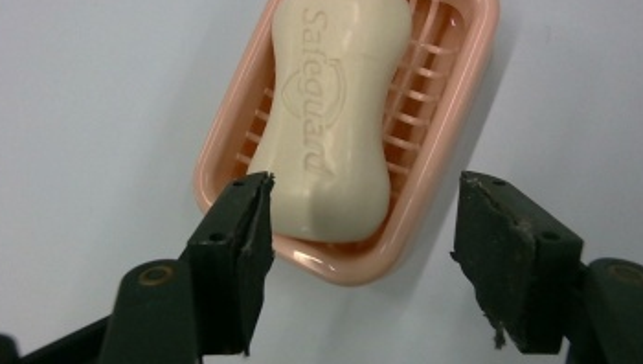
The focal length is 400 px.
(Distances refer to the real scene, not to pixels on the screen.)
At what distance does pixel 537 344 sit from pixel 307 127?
0.284 ft

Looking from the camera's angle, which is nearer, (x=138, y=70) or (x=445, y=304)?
(x=445, y=304)

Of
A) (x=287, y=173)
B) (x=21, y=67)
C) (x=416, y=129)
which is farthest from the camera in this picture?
(x=21, y=67)

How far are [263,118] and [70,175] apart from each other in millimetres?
120

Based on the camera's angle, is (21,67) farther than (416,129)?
Yes

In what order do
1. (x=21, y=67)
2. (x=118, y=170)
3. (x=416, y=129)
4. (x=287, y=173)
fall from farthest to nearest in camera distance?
(x=21, y=67), (x=118, y=170), (x=416, y=129), (x=287, y=173)

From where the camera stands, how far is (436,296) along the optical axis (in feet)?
0.510

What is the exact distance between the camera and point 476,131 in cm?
16.0

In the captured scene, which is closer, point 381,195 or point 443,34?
point 381,195

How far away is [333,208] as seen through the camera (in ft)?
0.412

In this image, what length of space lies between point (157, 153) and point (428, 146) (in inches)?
5.29

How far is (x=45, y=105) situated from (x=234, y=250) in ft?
0.688

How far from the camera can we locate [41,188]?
214 millimetres

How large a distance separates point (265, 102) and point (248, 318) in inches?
4.10

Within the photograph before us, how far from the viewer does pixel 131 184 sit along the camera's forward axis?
0.200 m

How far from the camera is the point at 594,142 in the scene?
0.486 feet

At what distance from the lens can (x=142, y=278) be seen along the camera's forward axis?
68 millimetres

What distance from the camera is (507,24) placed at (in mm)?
163

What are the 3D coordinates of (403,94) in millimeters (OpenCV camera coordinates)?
(32, -34, 153)

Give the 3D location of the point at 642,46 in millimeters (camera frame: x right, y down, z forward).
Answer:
(124, -52, 148)

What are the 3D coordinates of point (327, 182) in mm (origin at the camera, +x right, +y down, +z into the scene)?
(2, 0, 125)

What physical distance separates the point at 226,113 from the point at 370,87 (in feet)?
0.194

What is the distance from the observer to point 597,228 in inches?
5.67
